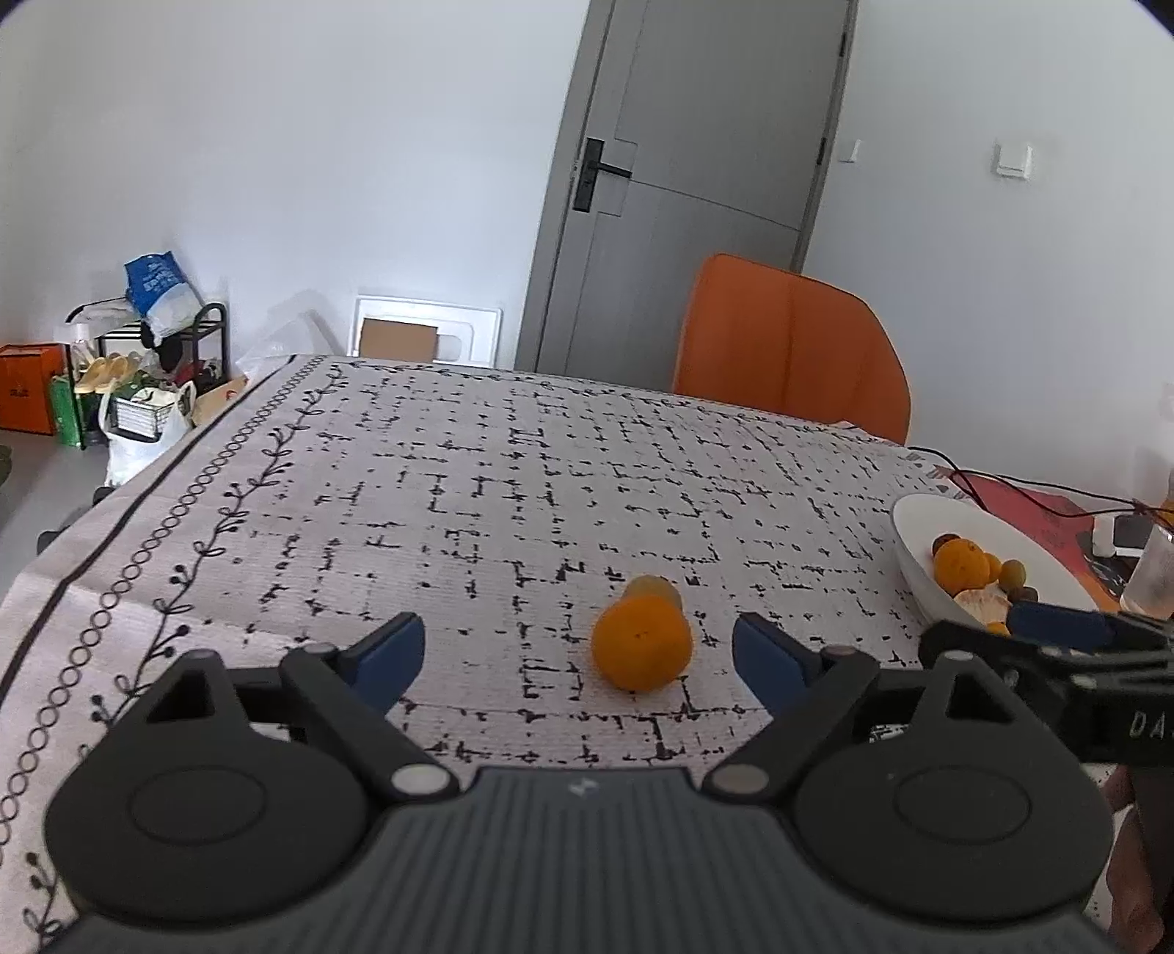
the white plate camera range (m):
0.350
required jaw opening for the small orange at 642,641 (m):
0.038
